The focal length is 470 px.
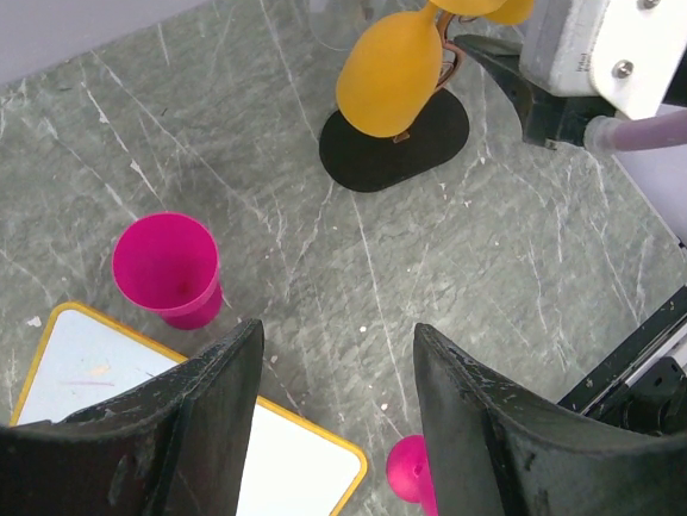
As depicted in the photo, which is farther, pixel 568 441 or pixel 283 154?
pixel 283 154

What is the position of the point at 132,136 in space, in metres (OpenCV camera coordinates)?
(-0.257, -0.148, 0.567)

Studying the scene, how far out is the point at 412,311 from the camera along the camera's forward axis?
1.918ft

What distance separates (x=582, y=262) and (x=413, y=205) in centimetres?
25.9

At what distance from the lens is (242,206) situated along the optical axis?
0.574 m

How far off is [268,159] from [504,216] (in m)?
0.329

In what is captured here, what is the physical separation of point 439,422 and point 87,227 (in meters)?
0.531

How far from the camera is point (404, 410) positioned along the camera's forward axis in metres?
0.551

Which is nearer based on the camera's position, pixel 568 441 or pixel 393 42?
pixel 568 441

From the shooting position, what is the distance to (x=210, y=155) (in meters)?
0.582

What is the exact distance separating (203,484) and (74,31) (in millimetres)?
629

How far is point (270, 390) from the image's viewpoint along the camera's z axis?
526 mm

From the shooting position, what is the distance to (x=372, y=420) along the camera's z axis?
0.541 m

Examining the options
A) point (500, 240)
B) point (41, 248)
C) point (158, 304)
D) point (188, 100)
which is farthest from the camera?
point (500, 240)

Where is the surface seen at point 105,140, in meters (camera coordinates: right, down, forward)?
(-0.286, -0.142, 0.559)

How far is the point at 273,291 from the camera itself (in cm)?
55.5

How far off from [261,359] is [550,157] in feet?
2.160

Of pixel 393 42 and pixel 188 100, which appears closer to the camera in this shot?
pixel 393 42

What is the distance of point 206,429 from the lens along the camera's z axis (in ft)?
0.299

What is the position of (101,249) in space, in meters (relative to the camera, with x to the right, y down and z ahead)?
(-0.275, -0.009, 0.527)

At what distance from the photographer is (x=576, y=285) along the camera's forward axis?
64.5 cm

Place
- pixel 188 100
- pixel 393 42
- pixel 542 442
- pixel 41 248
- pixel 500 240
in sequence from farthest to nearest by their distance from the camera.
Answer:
pixel 500 240, pixel 188 100, pixel 41 248, pixel 393 42, pixel 542 442

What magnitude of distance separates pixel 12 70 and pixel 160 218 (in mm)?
335
